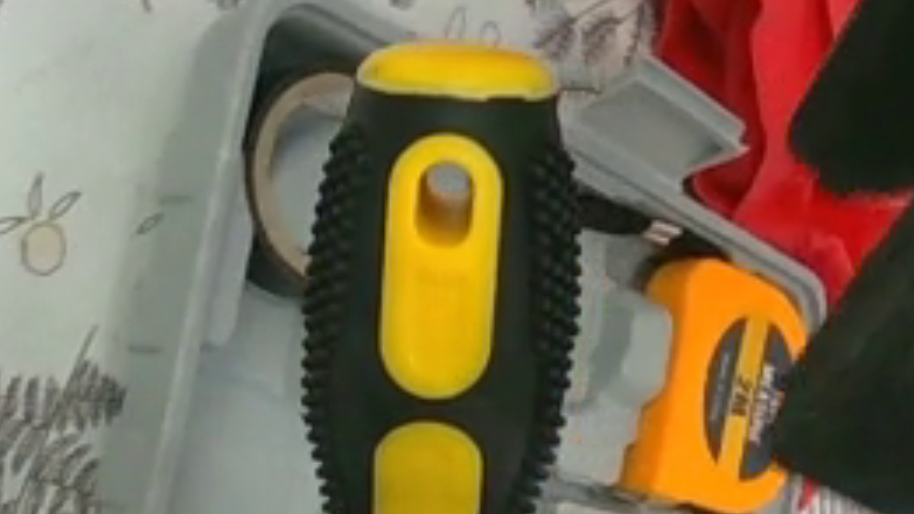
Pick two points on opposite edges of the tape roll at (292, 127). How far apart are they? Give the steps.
True size ≈ 3.8 cm
Edges: (256, 285), (308, 75)
Size in the image = √((308 - 256)² + (285 - 75)²) = 216 px
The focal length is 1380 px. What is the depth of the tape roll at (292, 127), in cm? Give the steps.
Distance from the camera = focal length · true size / size in the image = 1380 · 3.8 / 216 = 24.3 cm
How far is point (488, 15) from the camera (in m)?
0.297
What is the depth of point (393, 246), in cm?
11.8
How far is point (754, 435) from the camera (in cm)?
33.7
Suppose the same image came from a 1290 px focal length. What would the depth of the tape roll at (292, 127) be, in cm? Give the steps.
Distance from the camera = focal length · true size / size in the image = 1290 · 3.8 / 216 = 22.7 cm
